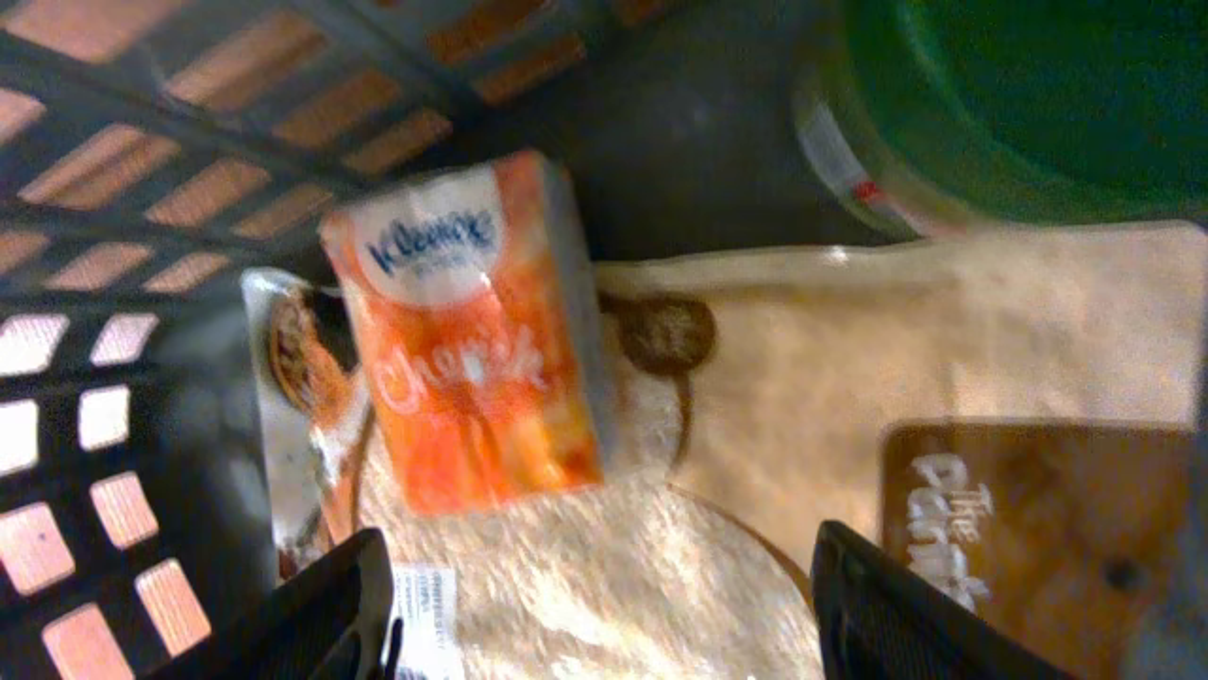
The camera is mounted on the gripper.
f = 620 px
The physical width of the orange pouch seen at (455, 248) comes out to five centimetres.
